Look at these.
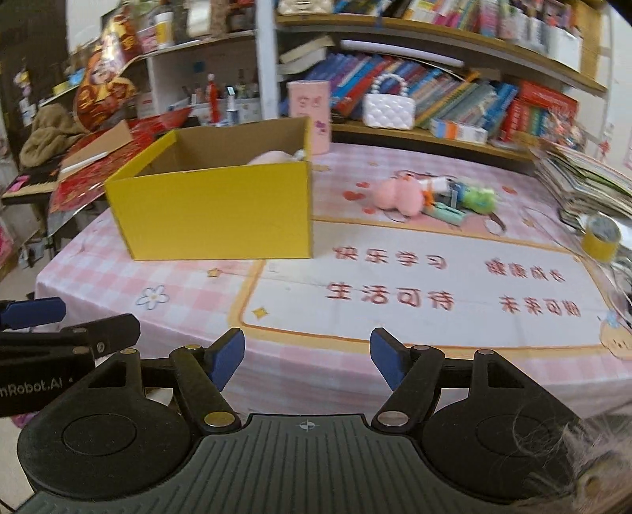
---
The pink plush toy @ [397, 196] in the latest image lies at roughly 38.9 cm from the camera.
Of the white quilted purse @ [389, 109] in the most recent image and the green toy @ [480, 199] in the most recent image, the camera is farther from the white quilted purse.
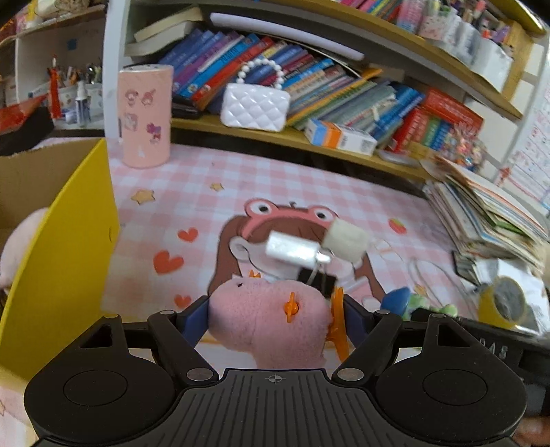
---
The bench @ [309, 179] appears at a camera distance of 44.7 cm.
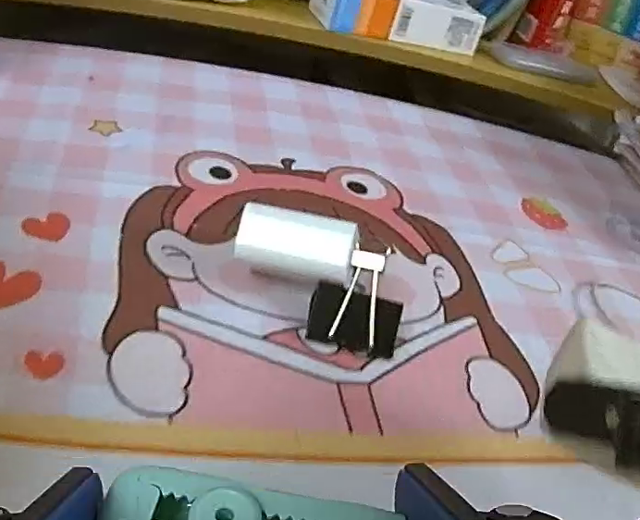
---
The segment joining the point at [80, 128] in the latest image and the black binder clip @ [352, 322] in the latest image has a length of 21.2 cm.
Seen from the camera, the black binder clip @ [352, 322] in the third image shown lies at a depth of 30.5 cm.
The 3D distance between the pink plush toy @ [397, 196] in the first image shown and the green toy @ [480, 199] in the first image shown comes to 14.7 cm.
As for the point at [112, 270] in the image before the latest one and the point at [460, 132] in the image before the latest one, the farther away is the point at [460, 132] in the image before the latest one.
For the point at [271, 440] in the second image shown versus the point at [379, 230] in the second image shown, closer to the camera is the point at [271, 440] in the second image shown.
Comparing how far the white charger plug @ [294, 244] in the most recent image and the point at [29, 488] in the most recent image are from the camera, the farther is the white charger plug @ [294, 244] in the most recent image.
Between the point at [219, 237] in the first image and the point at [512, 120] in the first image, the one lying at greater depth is the point at [512, 120] in the first image.
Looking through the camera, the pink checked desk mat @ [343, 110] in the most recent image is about 51.5 cm away.
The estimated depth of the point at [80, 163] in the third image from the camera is 36.6 cm.
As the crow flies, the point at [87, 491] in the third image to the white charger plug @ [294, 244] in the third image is 18.4 cm.
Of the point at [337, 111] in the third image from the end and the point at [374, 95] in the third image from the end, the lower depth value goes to the point at [374, 95] in the third image from the end.
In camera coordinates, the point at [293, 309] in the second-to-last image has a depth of 11.5 cm.
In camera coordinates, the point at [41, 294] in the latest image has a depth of 28.1 cm.
